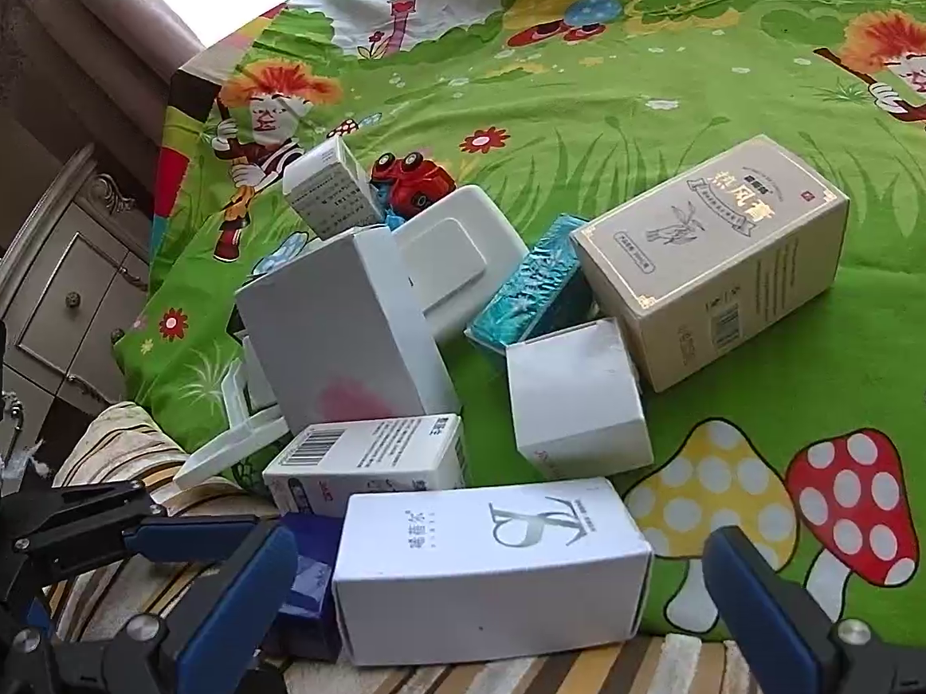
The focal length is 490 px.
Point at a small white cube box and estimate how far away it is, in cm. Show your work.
Pixel: (575, 391)
Edges: (512, 416), (638, 390)
Size in the image = sqrt((638 - 512)**2 + (416 - 390)**2) = 129 px
Real size ~ 4.0 cm
Depth = focal length * real size / size in the image = 490 * 4.0 / 129 = 15.2 cm
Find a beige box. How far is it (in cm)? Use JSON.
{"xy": [731, 244], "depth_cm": 14.4}
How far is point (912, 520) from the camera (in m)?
0.12
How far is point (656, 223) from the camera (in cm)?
15.9
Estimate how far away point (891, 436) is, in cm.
13.8
